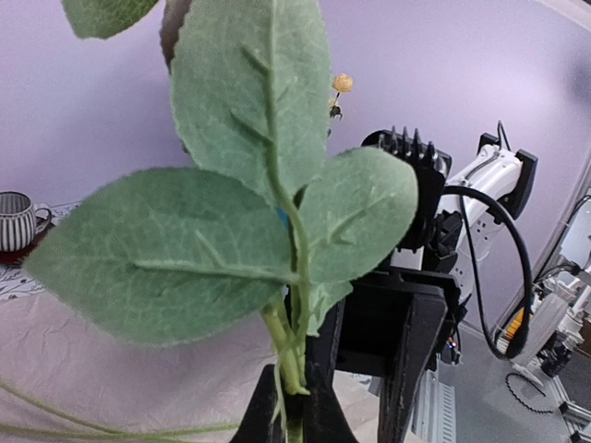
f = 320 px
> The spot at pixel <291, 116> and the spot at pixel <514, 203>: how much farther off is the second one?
31.8 cm
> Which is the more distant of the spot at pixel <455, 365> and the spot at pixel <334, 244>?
the spot at pixel <455, 365>
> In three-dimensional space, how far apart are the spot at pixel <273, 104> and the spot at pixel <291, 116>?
0.5 cm
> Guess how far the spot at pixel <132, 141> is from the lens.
68.0 cm
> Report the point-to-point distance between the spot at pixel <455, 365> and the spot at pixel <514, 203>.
38.6 cm
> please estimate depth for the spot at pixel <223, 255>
6.3 cm
